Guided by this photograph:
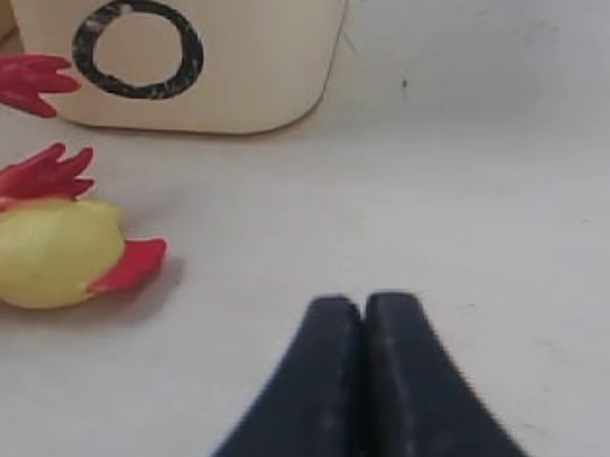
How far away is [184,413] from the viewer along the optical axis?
356 mm

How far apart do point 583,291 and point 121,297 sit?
191 millimetres

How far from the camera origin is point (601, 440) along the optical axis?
1.110ft

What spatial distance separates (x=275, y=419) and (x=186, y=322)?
1.001 feet

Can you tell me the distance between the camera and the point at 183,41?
1.474 ft

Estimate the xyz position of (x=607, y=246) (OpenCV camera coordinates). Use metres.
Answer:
(0.133, 0.008, 0.417)

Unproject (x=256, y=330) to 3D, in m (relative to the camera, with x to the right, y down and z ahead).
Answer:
(-0.019, 0.040, 0.387)

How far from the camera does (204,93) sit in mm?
471

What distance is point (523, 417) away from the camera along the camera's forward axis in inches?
13.70

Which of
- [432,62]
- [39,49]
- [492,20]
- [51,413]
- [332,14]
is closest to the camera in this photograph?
[51,413]

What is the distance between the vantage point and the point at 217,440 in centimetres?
34.6

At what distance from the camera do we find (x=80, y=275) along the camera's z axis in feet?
1.239

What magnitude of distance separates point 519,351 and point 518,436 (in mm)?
40

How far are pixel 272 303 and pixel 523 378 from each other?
0.105m

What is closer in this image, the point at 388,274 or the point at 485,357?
the point at 485,357

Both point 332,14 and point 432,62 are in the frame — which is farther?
point 432,62

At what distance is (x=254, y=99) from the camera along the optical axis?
18.67 inches

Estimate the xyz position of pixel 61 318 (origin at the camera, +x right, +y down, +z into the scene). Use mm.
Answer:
(-97, 35, 396)

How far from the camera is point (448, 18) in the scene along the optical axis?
23.51 inches

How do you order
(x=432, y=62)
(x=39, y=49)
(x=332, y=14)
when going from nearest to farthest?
(x=39, y=49) < (x=332, y=14) < (x=432, y=62)

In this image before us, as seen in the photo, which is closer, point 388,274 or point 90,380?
point 90,380

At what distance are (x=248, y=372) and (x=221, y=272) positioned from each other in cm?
5.8

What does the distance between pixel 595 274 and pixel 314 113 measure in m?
0.179
